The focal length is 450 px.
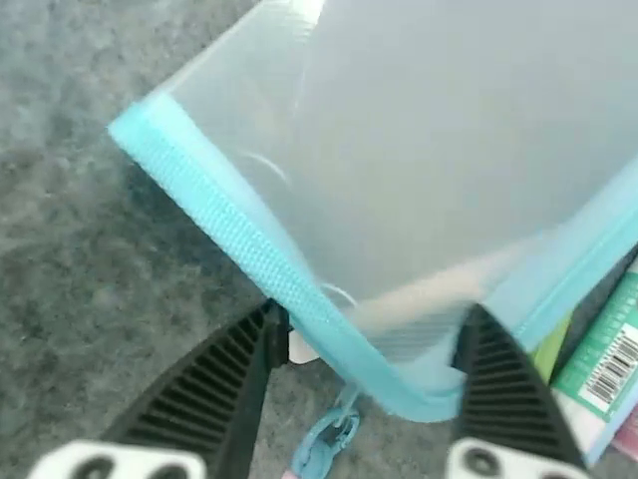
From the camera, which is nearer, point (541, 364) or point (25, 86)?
point (25, 86)

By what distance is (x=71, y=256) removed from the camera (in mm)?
139

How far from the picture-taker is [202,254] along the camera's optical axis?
0.471ft

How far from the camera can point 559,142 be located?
15.7 centimetres

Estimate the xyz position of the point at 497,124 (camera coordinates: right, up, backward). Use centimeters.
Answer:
(5.8, 3.9, -15.4)

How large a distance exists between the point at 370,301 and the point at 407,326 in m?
0.016

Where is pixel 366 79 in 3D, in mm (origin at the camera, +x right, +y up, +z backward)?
(12, 52, -147)

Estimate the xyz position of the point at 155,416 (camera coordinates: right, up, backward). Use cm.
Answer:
(-3.0, -3.1, -7.8)

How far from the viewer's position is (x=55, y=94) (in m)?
0.136

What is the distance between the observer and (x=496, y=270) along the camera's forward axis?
0.515 feet

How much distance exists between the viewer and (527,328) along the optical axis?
134 mm

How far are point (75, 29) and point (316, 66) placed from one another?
0.073 metres

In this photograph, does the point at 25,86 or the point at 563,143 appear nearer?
the point at 25,86

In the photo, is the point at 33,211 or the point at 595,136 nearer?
the point at 33,211

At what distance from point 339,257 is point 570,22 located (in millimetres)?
114

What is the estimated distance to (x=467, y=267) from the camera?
156mm

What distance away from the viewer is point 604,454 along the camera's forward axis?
0.167 metres

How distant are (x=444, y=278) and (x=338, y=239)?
0.039 m

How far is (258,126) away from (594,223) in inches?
4.70

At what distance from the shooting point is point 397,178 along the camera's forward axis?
0.151 m
